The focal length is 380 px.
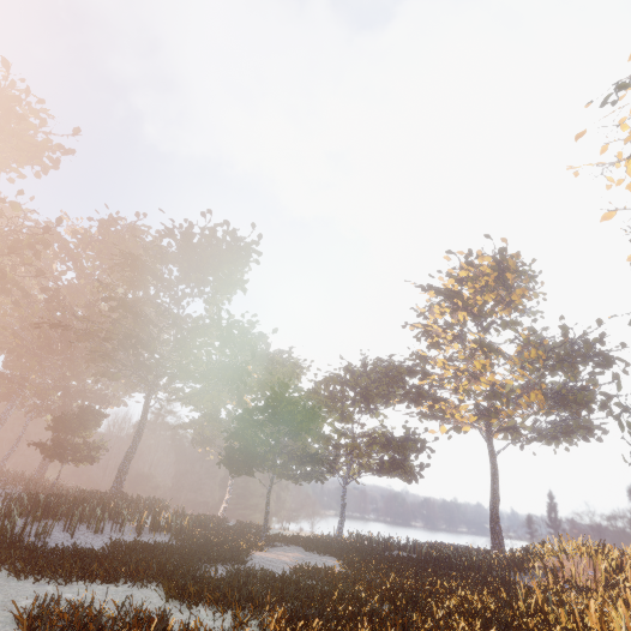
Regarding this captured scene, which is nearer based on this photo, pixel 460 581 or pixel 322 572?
pixel 322 572

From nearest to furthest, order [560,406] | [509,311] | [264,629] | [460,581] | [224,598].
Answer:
[264,629] → [224,598] → [460,581] → [560,406] → [509,311]

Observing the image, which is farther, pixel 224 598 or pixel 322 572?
pixel 322 572

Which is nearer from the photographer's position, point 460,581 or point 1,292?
point 460,581

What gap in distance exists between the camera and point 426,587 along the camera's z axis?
14.6 meters

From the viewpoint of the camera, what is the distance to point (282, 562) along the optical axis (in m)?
17.5

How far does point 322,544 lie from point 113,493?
1780 centimetres

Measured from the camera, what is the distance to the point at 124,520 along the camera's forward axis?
1911 centimetres

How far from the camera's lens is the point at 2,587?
872 cm

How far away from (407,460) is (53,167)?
48.8 metres

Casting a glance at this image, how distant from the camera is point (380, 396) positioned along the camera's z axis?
43.8 metres

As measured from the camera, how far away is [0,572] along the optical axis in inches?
393

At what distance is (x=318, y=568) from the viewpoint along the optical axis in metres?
16.2

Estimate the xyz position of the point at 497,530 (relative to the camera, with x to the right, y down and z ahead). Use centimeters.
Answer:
(1783, 2125, 3993)

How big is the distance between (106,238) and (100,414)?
24347mm

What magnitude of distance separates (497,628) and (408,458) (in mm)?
27624

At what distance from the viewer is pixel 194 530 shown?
69.5 feet

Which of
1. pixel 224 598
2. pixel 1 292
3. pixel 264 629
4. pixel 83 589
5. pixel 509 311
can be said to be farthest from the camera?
pixel 509 311

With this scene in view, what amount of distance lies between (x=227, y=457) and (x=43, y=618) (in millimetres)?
16005

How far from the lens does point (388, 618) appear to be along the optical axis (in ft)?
31.9

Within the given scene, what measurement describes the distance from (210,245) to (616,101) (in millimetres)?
30192

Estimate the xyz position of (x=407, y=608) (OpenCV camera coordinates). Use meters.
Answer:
(2.52, 8.19, 11.22)

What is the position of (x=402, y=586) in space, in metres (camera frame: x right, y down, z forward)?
(3.05, 9.65, 14.29)
